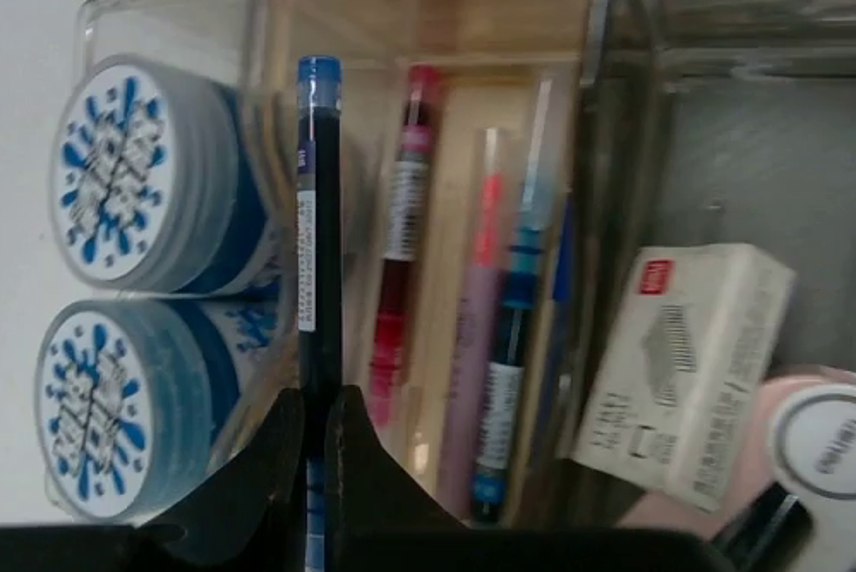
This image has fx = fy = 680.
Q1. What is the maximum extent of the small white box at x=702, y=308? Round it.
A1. 5 cm.

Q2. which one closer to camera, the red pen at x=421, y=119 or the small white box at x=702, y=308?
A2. The small white box.

